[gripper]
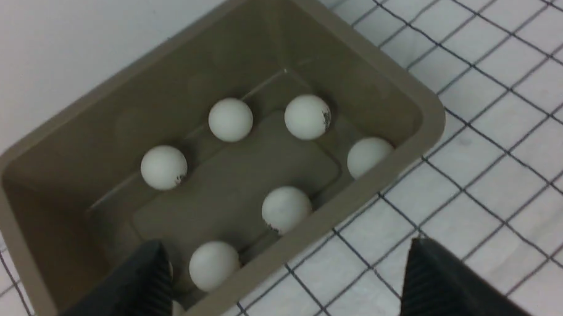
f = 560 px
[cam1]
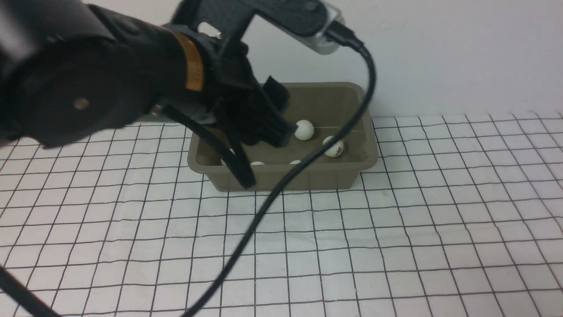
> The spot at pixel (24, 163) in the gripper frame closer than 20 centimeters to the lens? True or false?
False.
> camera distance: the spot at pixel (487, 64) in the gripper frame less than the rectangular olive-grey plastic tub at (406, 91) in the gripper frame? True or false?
False.
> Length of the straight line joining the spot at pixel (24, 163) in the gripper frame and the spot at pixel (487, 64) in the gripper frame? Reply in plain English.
Between the spot at pixel (24, 163) in the gripper frame and the spot at pixel (487, 64) in the gripper frame, the distance is 40.2 centimeters.
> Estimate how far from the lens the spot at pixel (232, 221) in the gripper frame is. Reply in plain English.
Along the camera's viewing axis, the spot at pixel (232, 221) in the gripper frame is 46.9 centimeters out.
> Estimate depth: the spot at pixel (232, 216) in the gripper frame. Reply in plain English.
The camera's distance to the spot at pixel (232, 216) in the gripper frame comes out to 47.1 centimeters.
